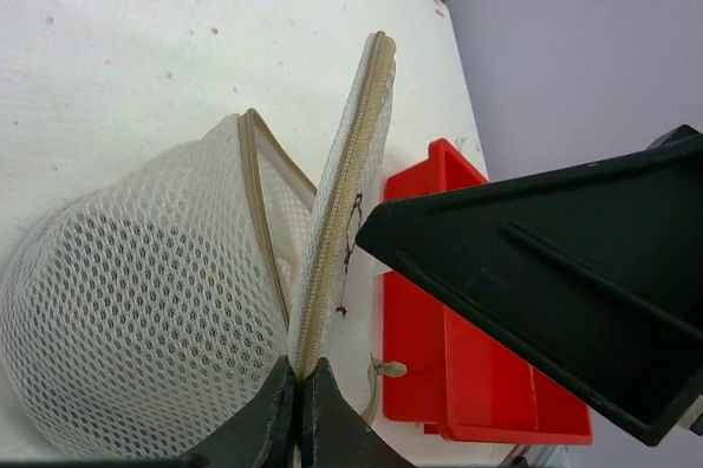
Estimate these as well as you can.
**The gripper needs to line up with the beige zipper at 370,105; what side-to-side move does that take? Tell me briefly.**
For the beige zipper at 370,105: 0.7 inches to the right.

**How far forward until the jaws are level with the beige zipper at 370,105? Answer in a sentence.**
The beige zipper at 370,105 is 1.4 inches ahead.

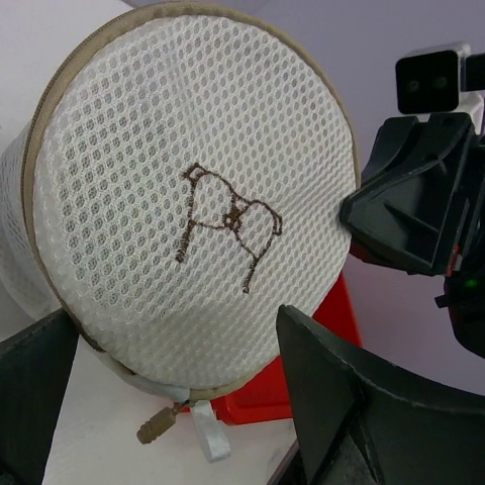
**The gripper needs to line up with the red tray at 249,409; what side-to-side move does that take? Tell me briefly.**
For the red tray: 2.0 inches to the right.

**How far forward until the jaws are level with the red tray? Answer in a sentence.**
The red tray is 2.1 inches ahead.

